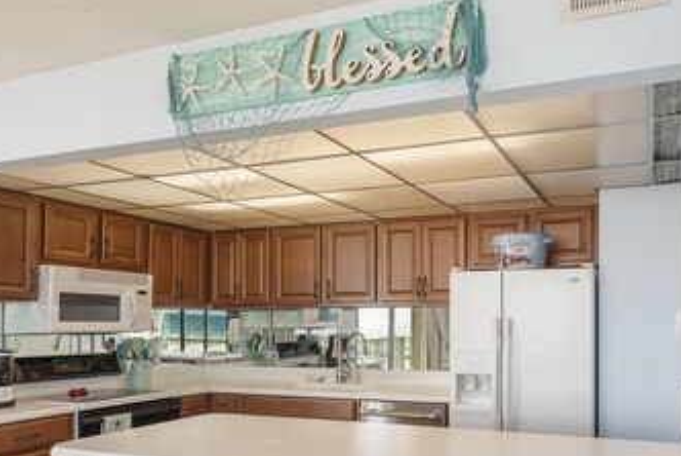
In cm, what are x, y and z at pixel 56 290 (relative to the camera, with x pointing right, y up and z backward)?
(-157, -38, -374)

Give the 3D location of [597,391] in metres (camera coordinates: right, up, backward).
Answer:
(1.45, -0.92, -3.15)

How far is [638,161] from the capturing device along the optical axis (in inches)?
107

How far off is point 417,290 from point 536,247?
974 millimetres

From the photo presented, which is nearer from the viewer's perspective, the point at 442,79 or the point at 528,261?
the point at 442,79

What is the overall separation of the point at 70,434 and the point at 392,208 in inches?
88.0

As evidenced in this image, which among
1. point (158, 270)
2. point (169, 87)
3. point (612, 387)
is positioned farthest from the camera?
point (158, 270)

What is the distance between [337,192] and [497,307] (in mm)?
1139

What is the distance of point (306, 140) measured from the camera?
2611mm

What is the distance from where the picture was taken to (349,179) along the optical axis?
3290 mm

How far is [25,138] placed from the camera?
274 centimetres

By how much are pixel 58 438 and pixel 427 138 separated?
8.18 ft

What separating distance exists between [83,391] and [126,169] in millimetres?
1526

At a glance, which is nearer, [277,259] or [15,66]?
[15,66]

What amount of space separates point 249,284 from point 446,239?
1.66m

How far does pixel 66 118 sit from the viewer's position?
2629 millimetres

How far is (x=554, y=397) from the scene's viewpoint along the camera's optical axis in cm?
313

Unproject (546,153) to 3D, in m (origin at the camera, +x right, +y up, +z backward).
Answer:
(0.93, 0.34, -2.65)

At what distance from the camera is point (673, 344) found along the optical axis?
9.88ft

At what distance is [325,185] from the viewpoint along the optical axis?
3440 mm

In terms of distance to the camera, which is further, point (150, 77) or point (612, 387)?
point (612, 387)

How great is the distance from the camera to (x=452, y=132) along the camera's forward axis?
243cm

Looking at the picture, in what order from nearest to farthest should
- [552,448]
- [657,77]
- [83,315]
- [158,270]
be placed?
1. [657,77]
2. [552,448]
3. [83,315]
4. [158,270]
